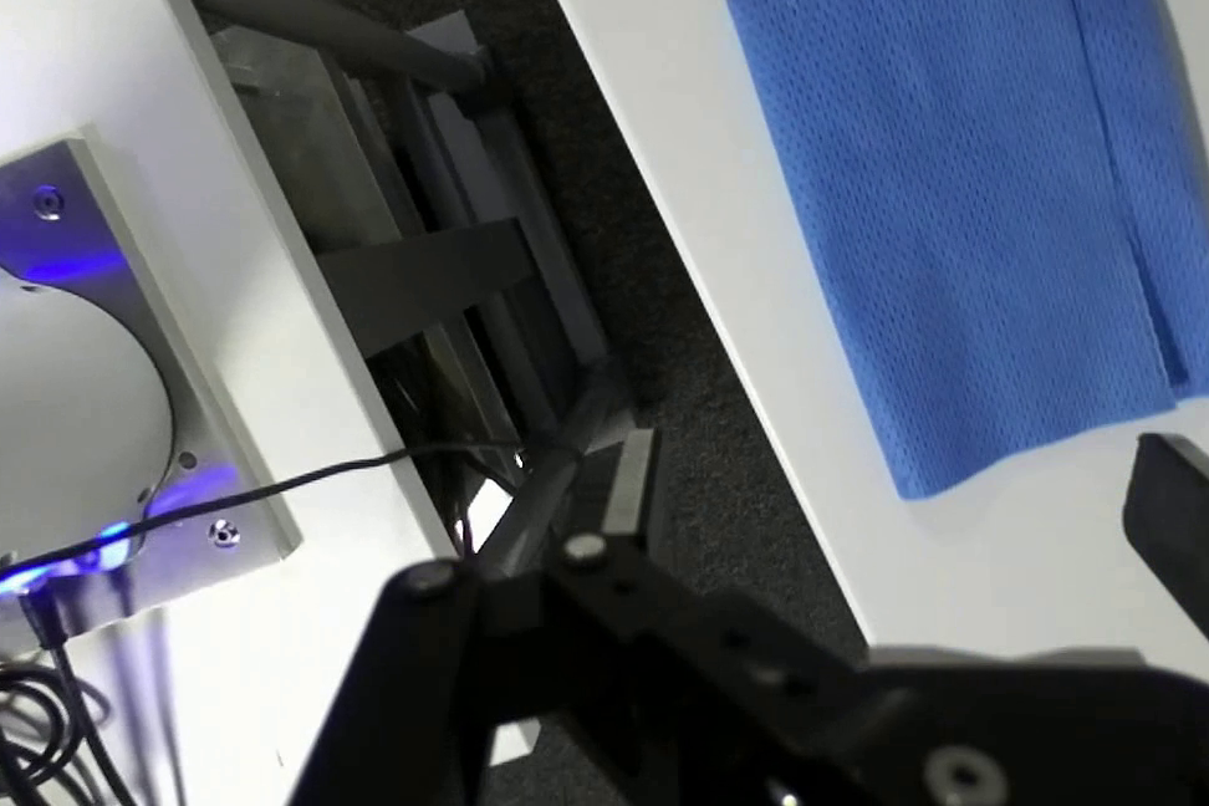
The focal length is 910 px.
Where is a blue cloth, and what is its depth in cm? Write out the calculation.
Position in the image: (955, 45)
Edges: (807, 242), (1186, 117)
Span in the image = sqrt((1186 - 807)^2 + (242 - 117)^2) = 399 px
Actual span: about 13.5 cm
Distance = focal length * actual span / span in the image = 910 * 13.5 / 399 = 30.8 cm
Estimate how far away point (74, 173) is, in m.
0.46
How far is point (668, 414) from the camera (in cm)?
116.6
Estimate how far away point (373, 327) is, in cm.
70.3
